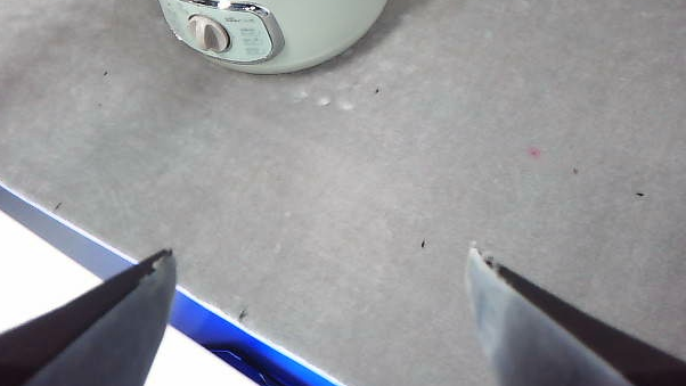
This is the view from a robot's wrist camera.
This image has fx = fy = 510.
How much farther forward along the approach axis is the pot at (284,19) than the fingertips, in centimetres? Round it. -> I'd say 34 centimetres.
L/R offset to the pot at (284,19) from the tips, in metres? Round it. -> Maybe 0.04 metres left.
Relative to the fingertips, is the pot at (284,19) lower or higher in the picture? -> The pot at (284,19) is higher in the picture.
